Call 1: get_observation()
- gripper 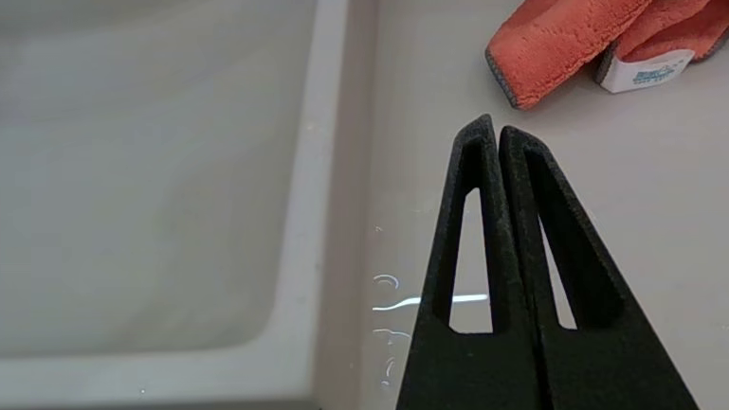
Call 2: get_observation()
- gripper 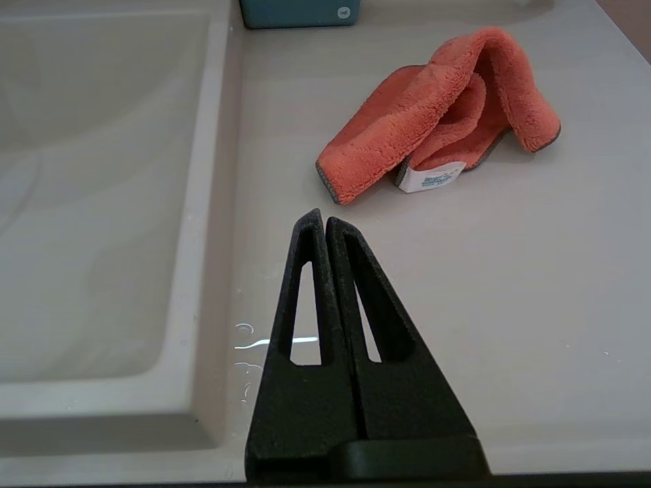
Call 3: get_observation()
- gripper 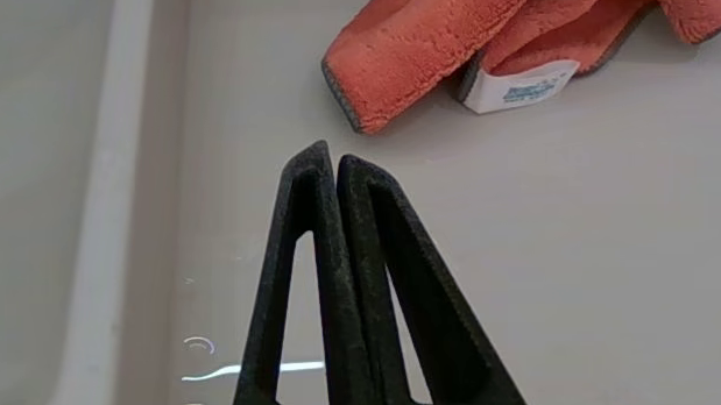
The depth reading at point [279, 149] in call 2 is 14 inches.
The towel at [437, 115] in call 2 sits 11 inches from the camera.
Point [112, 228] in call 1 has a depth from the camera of 14 inches.
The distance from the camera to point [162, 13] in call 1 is 18 inches.
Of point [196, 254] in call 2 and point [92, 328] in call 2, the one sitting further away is point [92, 328] in call 2.
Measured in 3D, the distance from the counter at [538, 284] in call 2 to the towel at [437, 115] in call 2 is 5 inches.
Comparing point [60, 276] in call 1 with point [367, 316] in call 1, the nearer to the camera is point [367, 316] in call 1.
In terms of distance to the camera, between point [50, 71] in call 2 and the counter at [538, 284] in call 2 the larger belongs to point [50, 71] in call 2.
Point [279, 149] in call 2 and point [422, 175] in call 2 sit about 5 inches from each other.
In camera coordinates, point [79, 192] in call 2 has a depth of 15 inches.
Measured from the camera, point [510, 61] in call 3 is 12 inches away.
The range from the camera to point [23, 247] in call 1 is 14 inches.
